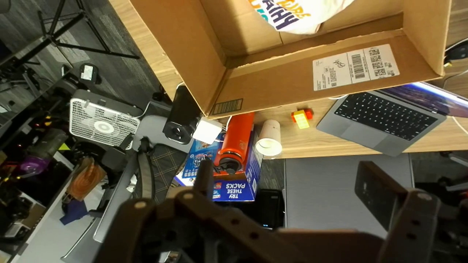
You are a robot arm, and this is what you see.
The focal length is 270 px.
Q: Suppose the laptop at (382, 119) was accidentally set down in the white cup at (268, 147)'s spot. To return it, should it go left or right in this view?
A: right
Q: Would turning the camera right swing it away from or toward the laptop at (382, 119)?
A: toward
